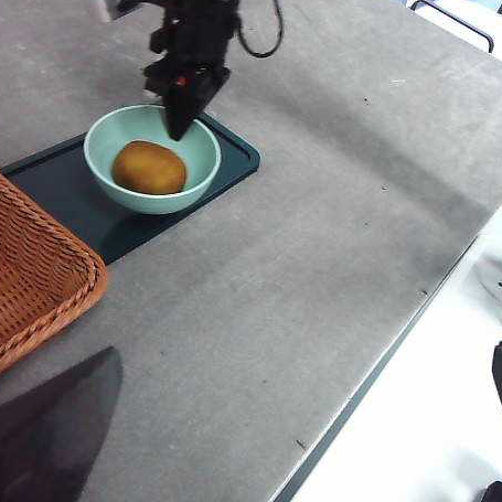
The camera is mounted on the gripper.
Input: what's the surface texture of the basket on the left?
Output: It has a woven, wicker-like texture.
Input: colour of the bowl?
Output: Pale mint green
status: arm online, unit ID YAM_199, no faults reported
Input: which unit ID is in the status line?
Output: YAM_199
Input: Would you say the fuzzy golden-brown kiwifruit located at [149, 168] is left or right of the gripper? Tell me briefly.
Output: Left, no doubt.
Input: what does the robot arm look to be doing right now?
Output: Reaching into a bowl for the item inside
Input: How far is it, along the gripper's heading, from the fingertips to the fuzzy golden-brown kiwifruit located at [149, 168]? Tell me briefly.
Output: The fuzzy golden-brown kiwifruit located at [149, 168]: 39.7 centimeters.
